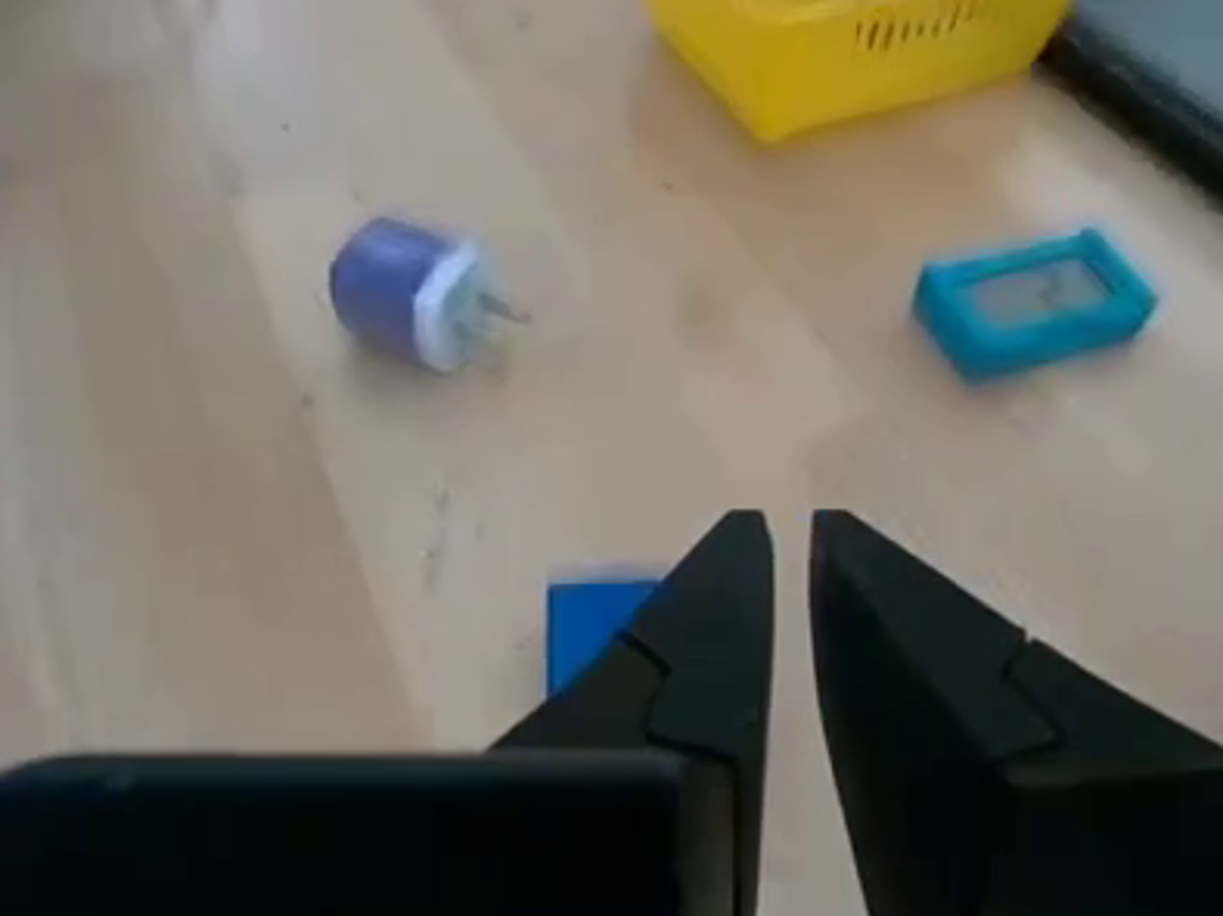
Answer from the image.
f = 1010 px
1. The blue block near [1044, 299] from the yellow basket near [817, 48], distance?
109 mm
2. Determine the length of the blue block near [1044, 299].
65 mm
